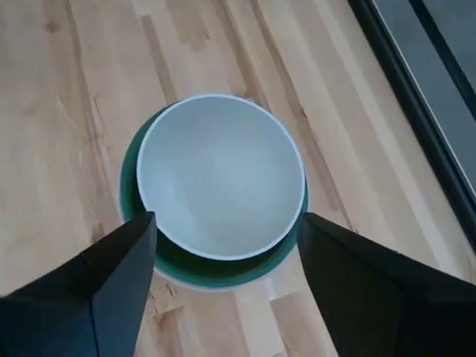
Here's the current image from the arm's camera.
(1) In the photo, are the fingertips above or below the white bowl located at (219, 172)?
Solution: below
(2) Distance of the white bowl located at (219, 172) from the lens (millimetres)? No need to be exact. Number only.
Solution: 315
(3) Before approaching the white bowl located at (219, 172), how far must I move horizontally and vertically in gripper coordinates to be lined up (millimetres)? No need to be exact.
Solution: 9 right / 55 down
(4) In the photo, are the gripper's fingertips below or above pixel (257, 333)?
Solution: above
